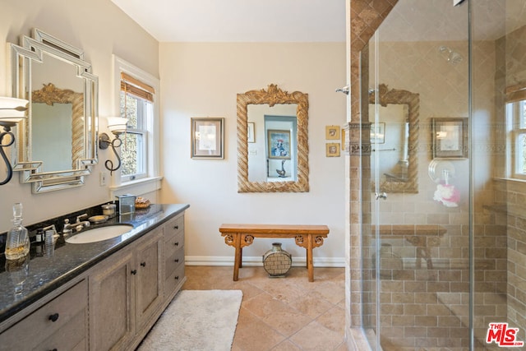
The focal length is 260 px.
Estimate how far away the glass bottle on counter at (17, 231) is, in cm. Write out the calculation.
Edges: (17, 203), (17, 260)
Real size ≈ 27.5 cm
Size in pixels = 260 - 203 = 57 px
Distance from the camera = focal length · real size / size in pixels = 260 · 27.5 / 57 = 125.4 cm
